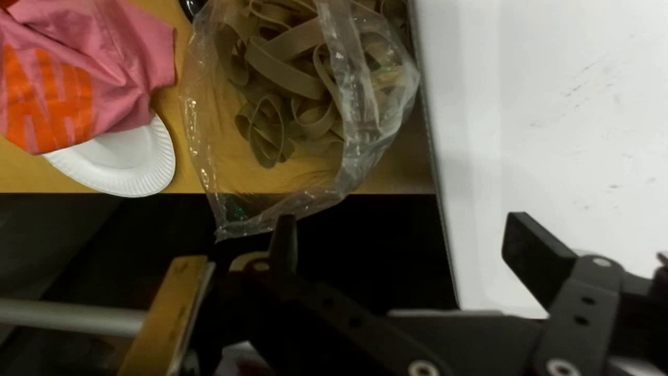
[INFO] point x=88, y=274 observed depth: 83 cm
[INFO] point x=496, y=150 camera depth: 24 cm
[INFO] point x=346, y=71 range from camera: 18 cm
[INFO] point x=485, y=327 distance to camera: 9 cm
